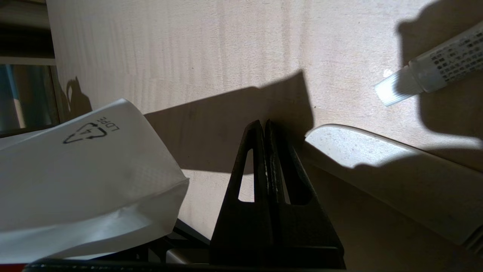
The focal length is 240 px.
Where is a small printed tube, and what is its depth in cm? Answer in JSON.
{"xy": [430, 71], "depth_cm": 7.1}
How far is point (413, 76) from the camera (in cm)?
7.5
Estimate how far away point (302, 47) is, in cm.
10.6
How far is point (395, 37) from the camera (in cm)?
8.4
